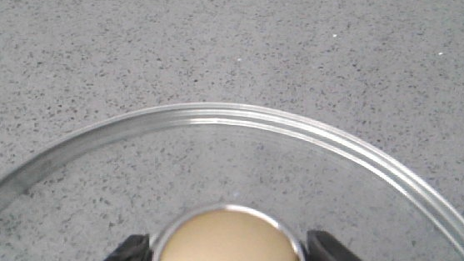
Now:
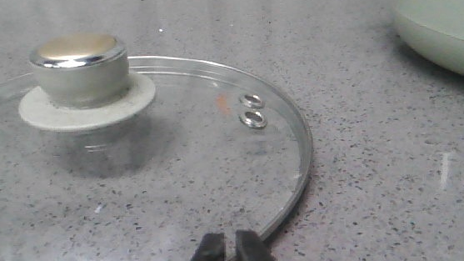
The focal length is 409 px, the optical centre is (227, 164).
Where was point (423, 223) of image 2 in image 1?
out of view
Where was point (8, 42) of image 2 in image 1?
[135, 15]
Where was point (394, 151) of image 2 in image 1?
out of view
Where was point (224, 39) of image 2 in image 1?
[423, 97]
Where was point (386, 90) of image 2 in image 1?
out of view
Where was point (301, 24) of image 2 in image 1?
out of view
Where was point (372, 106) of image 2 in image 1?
out of view
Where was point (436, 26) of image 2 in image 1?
out of view
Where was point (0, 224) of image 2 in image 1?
out of view
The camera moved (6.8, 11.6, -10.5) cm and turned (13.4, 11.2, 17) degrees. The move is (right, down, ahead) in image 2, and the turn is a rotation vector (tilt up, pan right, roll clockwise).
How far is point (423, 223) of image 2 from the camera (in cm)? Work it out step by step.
Match in image 1: out of view, so can't triangulate
Depth by eye ≈ 18.8 cm
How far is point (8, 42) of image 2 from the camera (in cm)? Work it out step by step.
Match in image 1: (135, 15)
Lens distortion: small
Without the rotation = (135, 15) rotated by (-13.4, -11.2, -17) degrees = (26, 154)
Disparity in y = 154 − 42 = 112 px
Pixels from centre = 154 − 164 = -10 px
Depth = (focal length × move down − pixels from centre × move ahead) / disparity = (409 × 11.6 − (-10) × (-10.5)) / 112 = (4744.4 − 105) / 112 = 4639.4 / 112 = 41.4 cm
